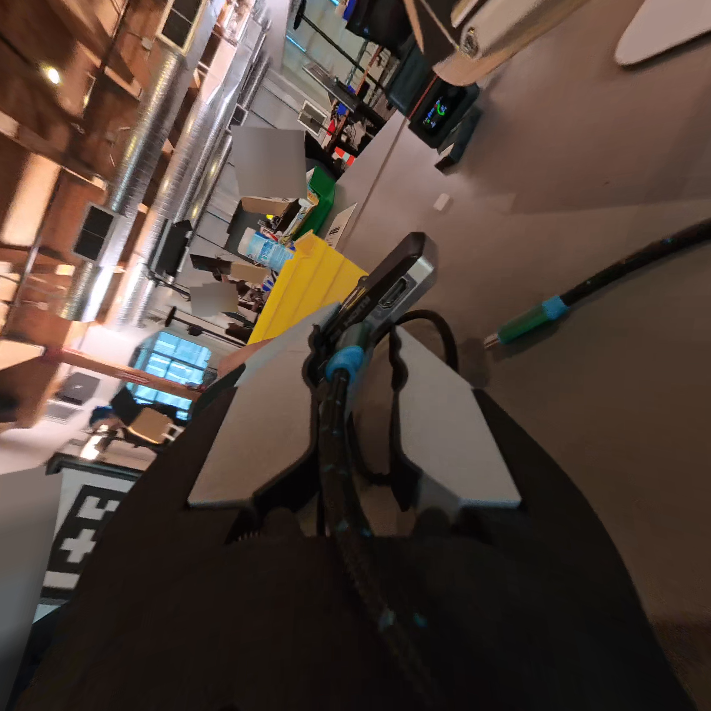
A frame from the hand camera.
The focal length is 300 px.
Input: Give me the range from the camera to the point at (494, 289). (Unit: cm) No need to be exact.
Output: 20 centimeters.
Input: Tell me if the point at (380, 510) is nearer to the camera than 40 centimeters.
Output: Yes.
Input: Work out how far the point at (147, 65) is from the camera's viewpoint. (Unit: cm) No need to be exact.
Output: 393 centimeters.
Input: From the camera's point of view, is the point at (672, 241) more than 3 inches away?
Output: Yes.
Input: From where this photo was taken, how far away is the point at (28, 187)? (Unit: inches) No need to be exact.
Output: 132 inches.
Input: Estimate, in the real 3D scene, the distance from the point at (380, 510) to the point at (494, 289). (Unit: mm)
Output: 172 millimeters.
